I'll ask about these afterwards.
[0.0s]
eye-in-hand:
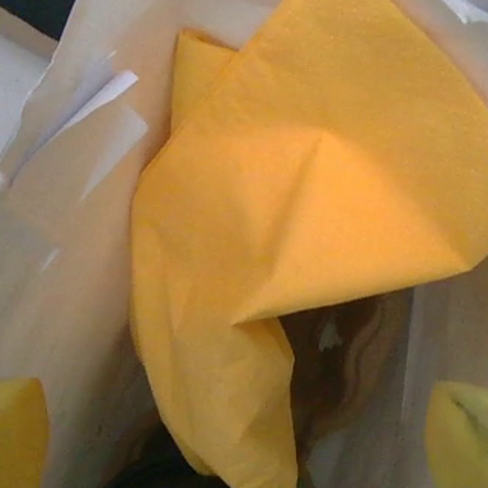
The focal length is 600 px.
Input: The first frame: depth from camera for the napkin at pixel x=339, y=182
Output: Roughly 15.4 cm.
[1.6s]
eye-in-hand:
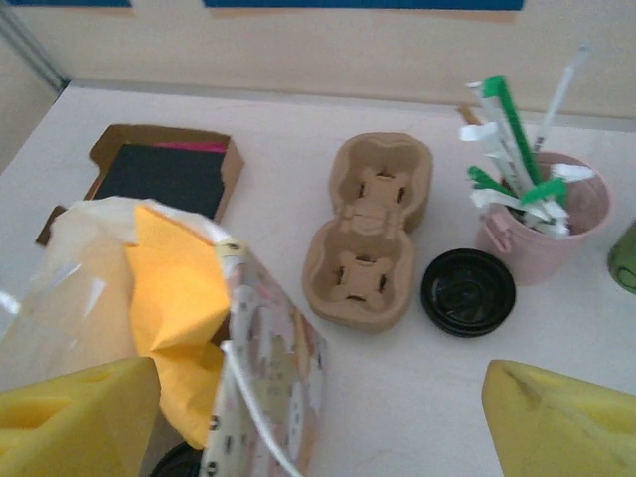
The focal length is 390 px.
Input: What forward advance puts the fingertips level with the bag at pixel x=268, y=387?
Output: The bag at pixel x=268, y=387: 8.7 cm.
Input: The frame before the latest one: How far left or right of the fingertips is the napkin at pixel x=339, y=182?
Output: Roughly 2.6 cm to the right for the napkin at pixel x=339, y=182.
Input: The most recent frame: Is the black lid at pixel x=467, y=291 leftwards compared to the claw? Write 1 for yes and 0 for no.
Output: 0
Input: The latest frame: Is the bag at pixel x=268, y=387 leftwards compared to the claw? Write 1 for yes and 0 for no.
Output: 1
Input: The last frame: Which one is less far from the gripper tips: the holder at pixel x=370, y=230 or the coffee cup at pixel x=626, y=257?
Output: It's the holder.
